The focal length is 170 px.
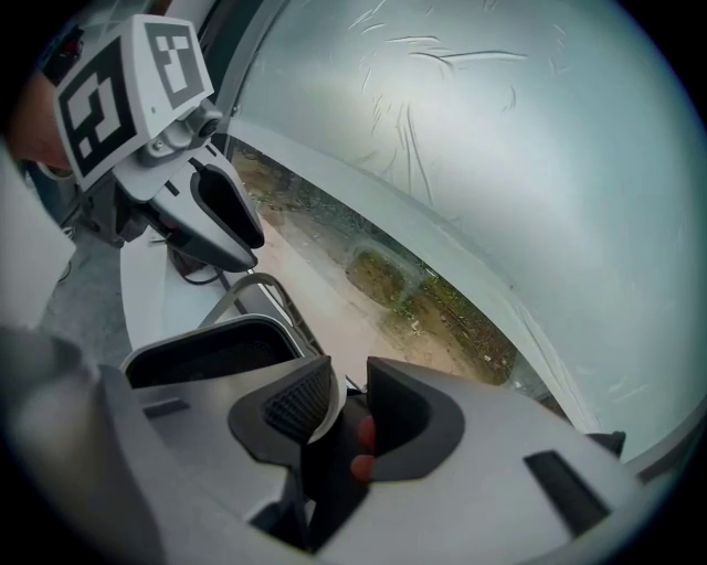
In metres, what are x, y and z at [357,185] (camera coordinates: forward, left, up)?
(0.184, -0.006, 0.109)

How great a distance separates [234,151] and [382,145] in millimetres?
488

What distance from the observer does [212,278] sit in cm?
39.2

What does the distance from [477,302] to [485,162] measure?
0.454 feet

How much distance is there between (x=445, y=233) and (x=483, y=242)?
0.123ft

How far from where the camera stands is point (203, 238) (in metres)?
0.088

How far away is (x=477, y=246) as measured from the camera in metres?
0.137

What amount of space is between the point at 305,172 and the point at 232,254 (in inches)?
6.91

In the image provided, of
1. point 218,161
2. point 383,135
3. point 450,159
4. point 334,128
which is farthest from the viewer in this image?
point 334,128

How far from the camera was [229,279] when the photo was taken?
15.40 inches

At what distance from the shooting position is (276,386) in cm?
6.1

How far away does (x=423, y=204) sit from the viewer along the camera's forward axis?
153 mm

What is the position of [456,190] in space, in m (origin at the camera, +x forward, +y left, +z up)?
(0.131, -0.098, 0.081)

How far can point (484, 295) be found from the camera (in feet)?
0.481

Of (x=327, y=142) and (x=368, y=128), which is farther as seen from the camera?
(x=327, y=142)

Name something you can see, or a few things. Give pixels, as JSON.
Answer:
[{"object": "container", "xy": [211, 345]}]

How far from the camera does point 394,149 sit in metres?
0.146

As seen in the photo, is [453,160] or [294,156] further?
[294,156]
